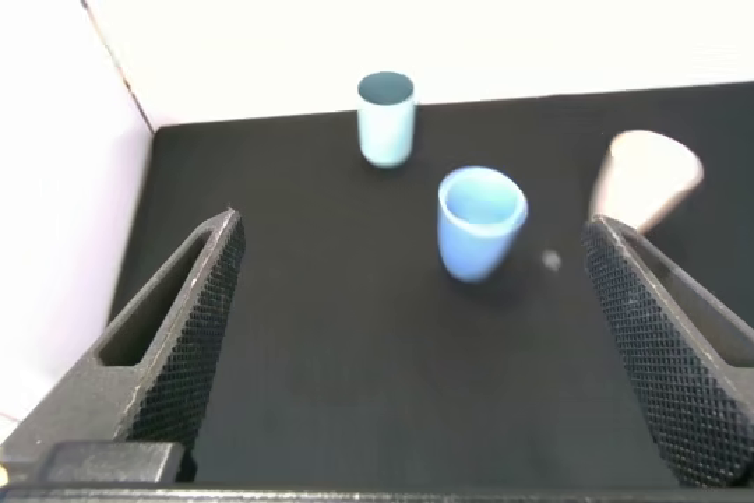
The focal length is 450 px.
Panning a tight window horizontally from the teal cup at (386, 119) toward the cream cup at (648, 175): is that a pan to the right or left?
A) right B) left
A) right
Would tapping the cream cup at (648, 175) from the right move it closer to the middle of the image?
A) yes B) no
A) yes
